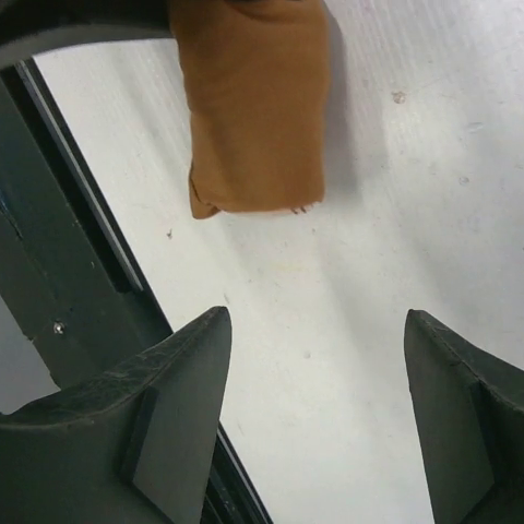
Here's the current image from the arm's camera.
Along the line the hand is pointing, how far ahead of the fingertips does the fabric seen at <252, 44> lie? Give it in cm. roughly 7.5 cm
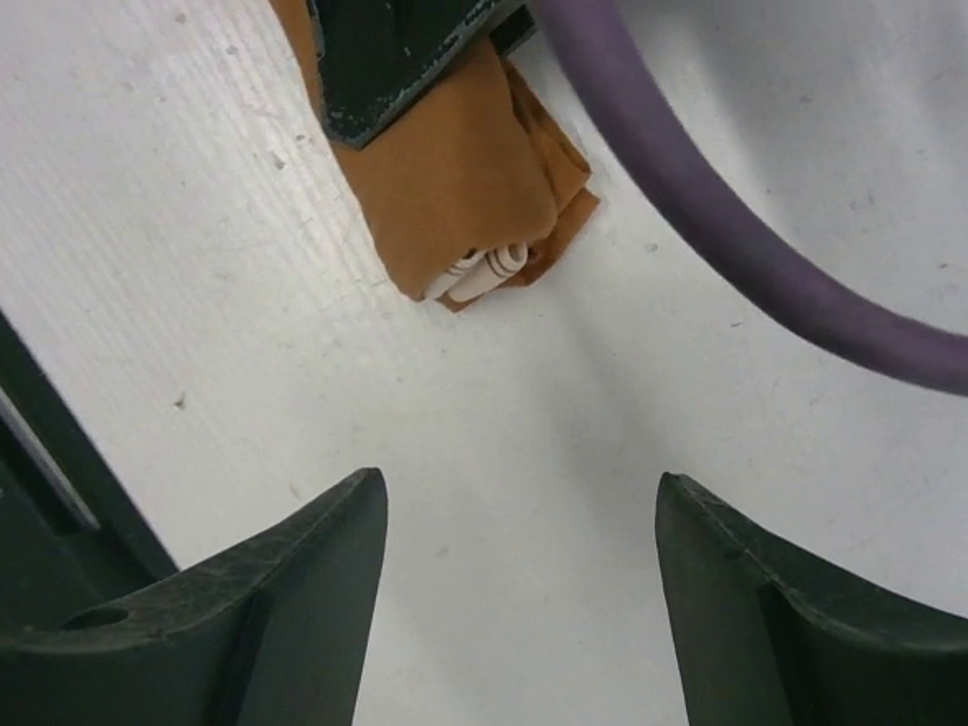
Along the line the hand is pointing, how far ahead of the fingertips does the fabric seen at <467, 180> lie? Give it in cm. roughly 7.8 cm
